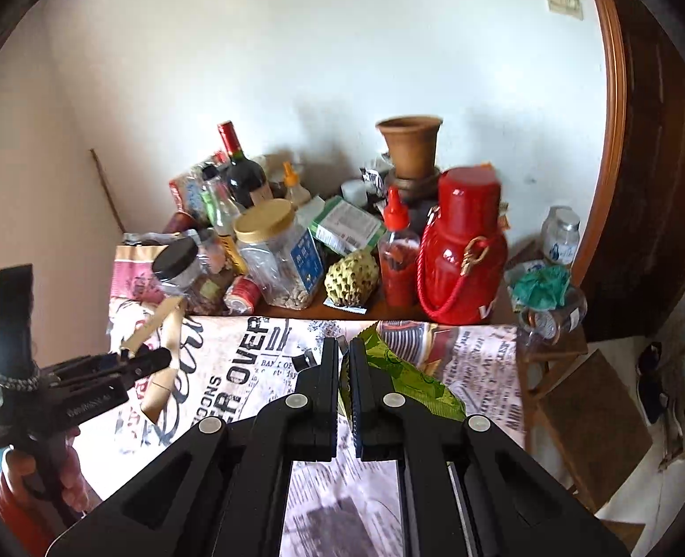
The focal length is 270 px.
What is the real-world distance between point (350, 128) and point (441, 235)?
1.215 ft

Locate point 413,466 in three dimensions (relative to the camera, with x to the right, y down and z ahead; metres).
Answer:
(0.017, 0.044, 0.051)

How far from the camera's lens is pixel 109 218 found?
0.740m

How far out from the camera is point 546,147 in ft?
1.372

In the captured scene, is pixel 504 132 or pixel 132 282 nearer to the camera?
pixel 504 132

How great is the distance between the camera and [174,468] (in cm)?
4.7

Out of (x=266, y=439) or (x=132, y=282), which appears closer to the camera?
(x=266, y=439)

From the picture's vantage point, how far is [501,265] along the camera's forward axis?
0.831 feet

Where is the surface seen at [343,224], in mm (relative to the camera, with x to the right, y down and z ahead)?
(1, -90, 453)

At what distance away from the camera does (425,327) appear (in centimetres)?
33.4

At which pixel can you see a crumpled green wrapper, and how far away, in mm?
(408, 380), 120 mm

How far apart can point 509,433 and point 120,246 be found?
830 mm

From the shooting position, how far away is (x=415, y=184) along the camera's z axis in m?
0.318

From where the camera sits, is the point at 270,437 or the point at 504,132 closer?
the point at 270,437

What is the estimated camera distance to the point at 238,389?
0.344 metres

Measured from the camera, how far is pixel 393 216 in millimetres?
312

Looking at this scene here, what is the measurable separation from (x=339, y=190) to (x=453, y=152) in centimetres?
27.2

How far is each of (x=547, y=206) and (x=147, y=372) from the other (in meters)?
0.780
